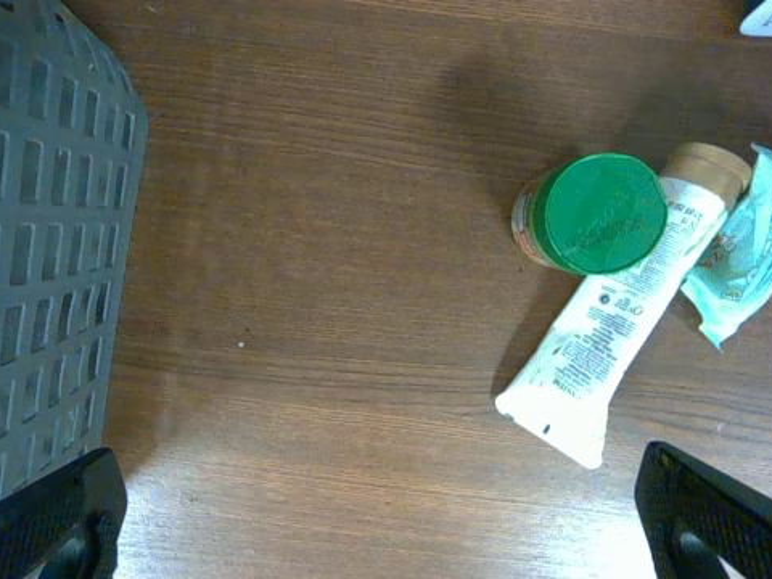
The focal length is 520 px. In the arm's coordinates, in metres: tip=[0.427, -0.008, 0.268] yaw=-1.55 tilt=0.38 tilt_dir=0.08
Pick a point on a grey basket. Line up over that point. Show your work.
Grey basket: at (8, 114)
Spot straight below the gripper: (393, 309)
Error right in the image ≈ -0.150 m
Error up in the image ≈ 0.093 m
Image right, in the arm's axes = (cos(yaw), sin(yaw)) = (cos(-1.55), sin(-1.55)) = (0.021, -1.000)
Image up, in the arm's axes = (-sin(yaw), cos(yaw)) = (1.000, 0.021)
Move = error right × image right + error up × image up = -0.150 × (0.021, -1.000) + 0.093 × (1.000, 0.021) = (0.090, 0.152) m
Goal = tip + move = (0.427, -0.008) + (0.090, 0.152) = (0.517, 0.144) m
Distance to move = √(0.090² + 0.152²) = 0.177 m
Lined up before moving (within 0.02 m)? 0.177 ≥ 0.02, so no
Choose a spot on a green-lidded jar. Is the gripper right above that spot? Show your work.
Green-lidded jar: at (592, 211)
Spot straight below the gripper: (393, 309)
Error right in the image ≈ 0.106 m
Error up in the image ≈ 0.063 m
Image right, in the arm's axes = (cos(yaw), sin(yaw)) = (cos(-1.55), sin(-1.55)) = (0.021, -1.000)
Image up, in the arm's axes = (-sin(yaw), cos(yaw)) = (1.000, 0.021)
Move = error right × image right + error up × image up = 0.106 × (0.021, -1.000) + 0.063 × (1.000, 0.021) = (0.065, -0.105) m
Goal = tip + move = (0.427, -0.008) + (0.065, -0.105) = (0.492, -0.113) m
Distance to move = √(0.065² + (-0.105)²) = 0.123 m
Lined up (within 0.02 m)? 0.123 ≥ 0.02, so no
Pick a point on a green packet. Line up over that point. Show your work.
Green packet: at (734, 279)
Spot straight below the gripper: (393, 309)
Error right in the image ≈ 0.214 m
Error up in the image ≈ 0.026 m
Image right, in the arm's axes = (cos(yaw), sin(yaw)) = (cos(-1.55), sin(-1.55)) = (0.021, -1.000)
Image up, in the arm's axes = (-sin(yaw), cos(yaw)) = (1.000, 0.021)
Move = error right × image right + error up × image up = 0.214 × (0.021, -1.000) + 0.026 × (1.000, 0.021) = (0.030, -0.213) m
Goal = tip + move = (0.427, -0.008) + (0.030, -0.213) = (0.457, -0.221) m
Distance to move = √(0.030² + (-0.213)²) = 0.215 m
Lined up before moving (within 0.02 m)? 0.215 ≥ 0.02, so no
